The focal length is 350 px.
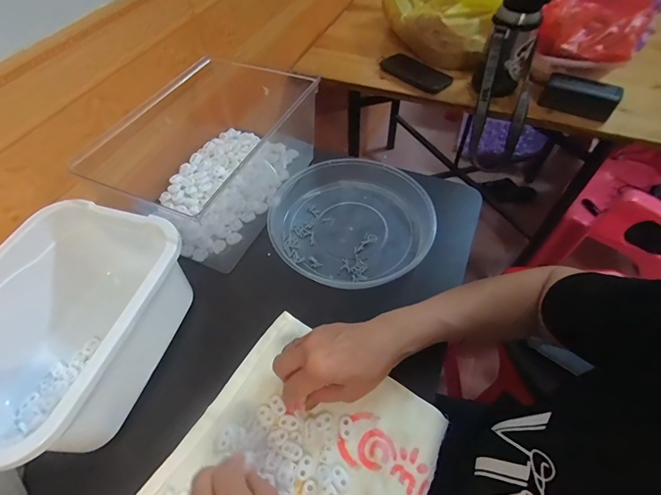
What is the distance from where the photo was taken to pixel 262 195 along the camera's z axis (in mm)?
574

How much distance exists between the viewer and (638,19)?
670 mm

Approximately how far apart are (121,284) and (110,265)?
34 mm

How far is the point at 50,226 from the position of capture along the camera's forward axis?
0.418 meters

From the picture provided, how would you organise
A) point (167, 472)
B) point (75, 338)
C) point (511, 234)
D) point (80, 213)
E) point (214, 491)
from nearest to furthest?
point (214, 491) < point (167, 472) < point (80, 213) < point (75, 338) < point (511, 234)

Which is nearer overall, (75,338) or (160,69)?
(75,338)

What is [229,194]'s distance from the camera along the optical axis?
0.560 m

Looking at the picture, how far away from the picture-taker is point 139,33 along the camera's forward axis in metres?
0.484

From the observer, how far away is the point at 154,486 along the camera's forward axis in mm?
349

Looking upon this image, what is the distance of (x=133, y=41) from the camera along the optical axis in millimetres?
479

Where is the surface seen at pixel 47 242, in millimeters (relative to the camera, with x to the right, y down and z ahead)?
(-342, -6, 426)

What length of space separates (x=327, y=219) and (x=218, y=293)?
0.640 ft

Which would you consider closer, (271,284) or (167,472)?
(167,472)

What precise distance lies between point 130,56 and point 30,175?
20.6cm

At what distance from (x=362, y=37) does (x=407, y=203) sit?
0.587 metres

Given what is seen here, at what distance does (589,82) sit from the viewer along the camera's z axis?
27.90 inches

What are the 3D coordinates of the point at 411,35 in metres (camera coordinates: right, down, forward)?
(0.191, -0.503, 0.834)

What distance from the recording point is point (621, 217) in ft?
3.243

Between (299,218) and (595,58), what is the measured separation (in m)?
0.676

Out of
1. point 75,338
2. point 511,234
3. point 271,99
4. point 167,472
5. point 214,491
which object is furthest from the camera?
point 511,234

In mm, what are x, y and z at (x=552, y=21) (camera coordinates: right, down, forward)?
(441, -449, 698)

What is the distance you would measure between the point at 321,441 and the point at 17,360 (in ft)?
1.196
